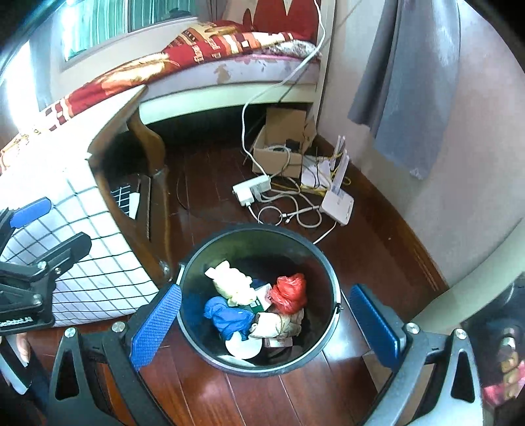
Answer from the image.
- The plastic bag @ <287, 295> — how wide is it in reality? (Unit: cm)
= 6.6
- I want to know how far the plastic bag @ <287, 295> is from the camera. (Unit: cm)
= 33.2
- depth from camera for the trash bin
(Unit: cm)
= 38.1
